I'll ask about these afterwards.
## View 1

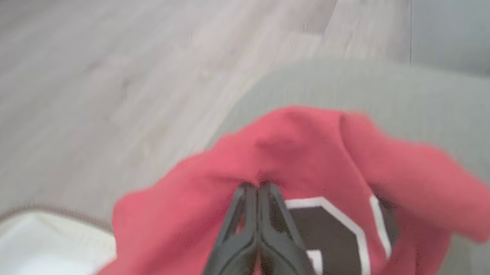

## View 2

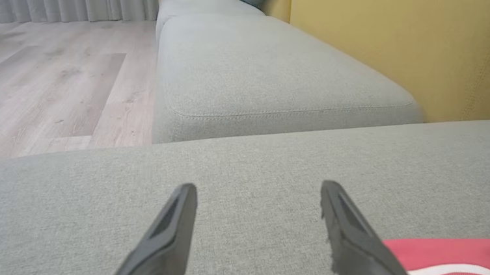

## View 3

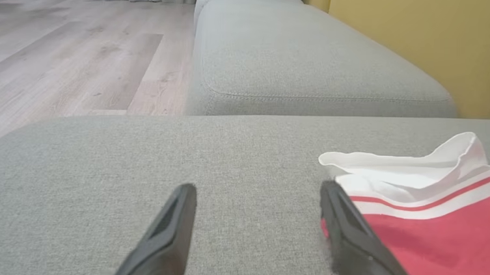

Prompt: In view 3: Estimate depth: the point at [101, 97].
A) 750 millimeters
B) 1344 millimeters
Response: B

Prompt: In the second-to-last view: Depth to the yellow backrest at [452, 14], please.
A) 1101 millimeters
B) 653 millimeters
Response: B

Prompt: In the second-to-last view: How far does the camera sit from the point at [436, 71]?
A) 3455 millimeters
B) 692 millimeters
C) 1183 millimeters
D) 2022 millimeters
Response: B

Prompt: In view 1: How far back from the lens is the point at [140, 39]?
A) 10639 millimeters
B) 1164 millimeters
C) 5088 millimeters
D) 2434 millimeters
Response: B

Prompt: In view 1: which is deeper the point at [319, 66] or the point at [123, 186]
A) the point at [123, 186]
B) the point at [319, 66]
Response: A

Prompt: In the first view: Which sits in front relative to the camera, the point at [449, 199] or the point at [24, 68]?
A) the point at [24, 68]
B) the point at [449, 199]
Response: B

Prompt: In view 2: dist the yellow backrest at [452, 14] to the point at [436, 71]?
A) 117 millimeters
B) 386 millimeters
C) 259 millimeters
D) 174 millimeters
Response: A

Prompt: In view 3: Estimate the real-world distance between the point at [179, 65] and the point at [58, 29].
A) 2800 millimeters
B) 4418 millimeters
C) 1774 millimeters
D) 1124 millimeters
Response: D

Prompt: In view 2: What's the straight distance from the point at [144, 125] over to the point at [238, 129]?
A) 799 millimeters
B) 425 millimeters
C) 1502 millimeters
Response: A

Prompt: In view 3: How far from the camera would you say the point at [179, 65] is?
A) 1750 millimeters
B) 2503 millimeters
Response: A

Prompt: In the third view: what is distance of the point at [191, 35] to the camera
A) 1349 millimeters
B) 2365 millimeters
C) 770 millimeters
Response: B

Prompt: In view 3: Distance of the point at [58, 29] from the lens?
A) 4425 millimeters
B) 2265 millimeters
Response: B

